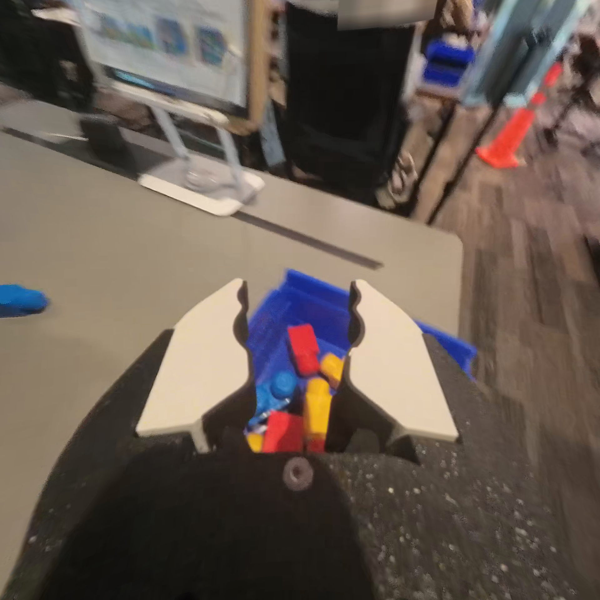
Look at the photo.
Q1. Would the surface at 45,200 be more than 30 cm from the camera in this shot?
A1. Yes.

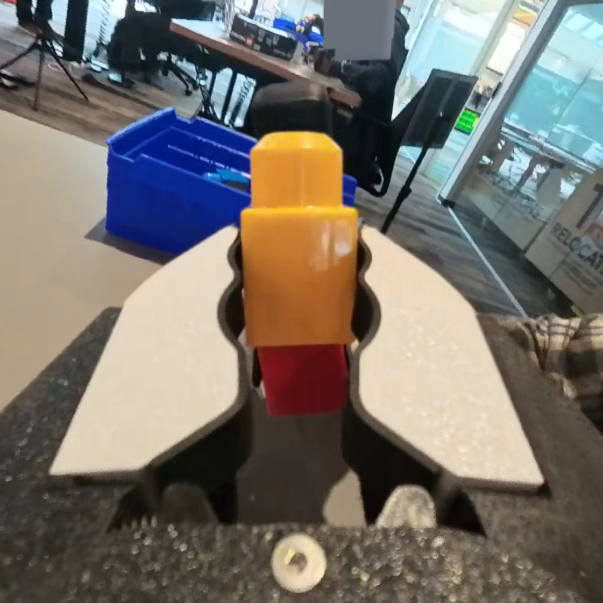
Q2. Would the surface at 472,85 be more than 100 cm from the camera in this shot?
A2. Yes.

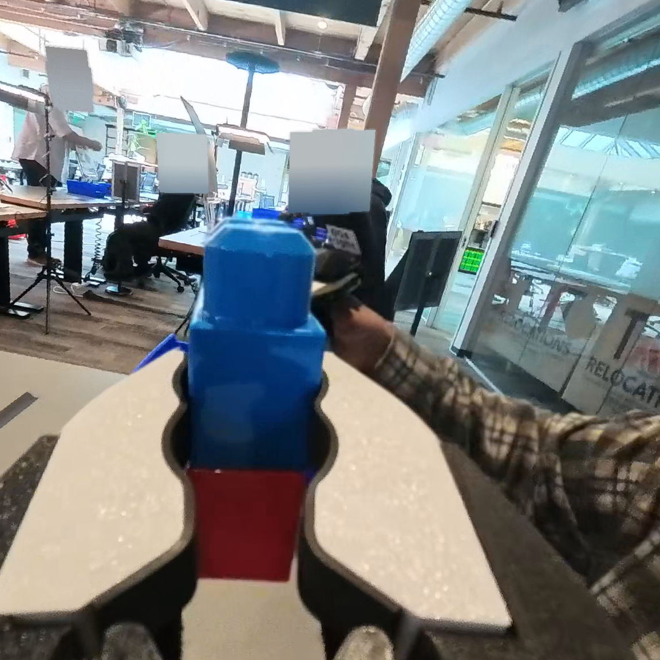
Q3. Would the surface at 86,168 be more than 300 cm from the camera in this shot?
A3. Yes.

